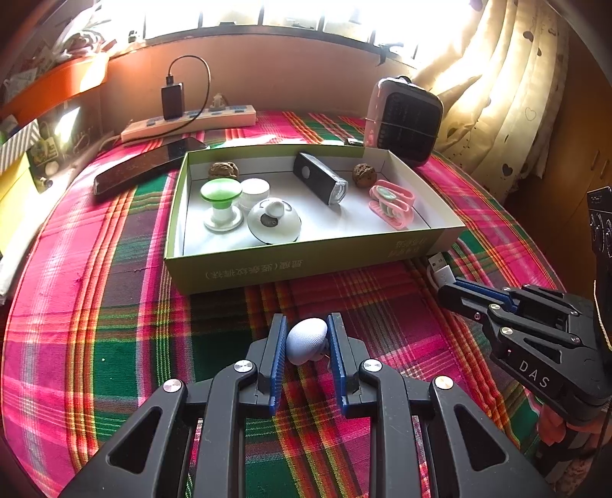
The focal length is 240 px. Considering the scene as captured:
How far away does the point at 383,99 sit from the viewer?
0.258m

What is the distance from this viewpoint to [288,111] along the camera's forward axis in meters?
0.490

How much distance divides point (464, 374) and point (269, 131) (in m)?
0.416

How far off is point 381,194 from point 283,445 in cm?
21.6

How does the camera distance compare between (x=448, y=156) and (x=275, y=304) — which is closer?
(x=275, y=304)

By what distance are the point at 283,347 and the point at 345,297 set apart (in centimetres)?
7.1

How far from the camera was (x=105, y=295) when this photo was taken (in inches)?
4.92

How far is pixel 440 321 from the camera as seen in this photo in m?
0.154

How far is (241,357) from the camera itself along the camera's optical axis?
0.398ft

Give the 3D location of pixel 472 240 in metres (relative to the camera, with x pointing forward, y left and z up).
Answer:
(0.234, -0.201, 0.024)

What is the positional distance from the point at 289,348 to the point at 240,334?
4.0 centimetres

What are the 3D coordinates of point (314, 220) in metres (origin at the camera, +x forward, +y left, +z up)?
(0.204, -0.007, 0.035)

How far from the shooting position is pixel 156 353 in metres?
0.111

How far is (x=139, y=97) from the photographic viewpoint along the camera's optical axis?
34.4cm

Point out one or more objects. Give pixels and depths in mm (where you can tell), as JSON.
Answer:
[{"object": "pinkish grilled heater", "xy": [403, 122], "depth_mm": 276}, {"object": "plaid cloth", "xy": [114, 326], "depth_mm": 113}, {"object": "glossy white dome", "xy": [273, 221], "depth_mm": 167}, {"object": "clear lens", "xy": [339, 191]}, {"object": "shallow rectangular cardboard box", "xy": [290, 264], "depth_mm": 145}, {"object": "dark glossy phone", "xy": [149, 164], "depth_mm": 224}]

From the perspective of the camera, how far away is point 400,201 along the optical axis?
213 mm

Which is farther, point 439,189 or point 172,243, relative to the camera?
point 439,189

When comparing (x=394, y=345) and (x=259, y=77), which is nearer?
(x=394, y=345)
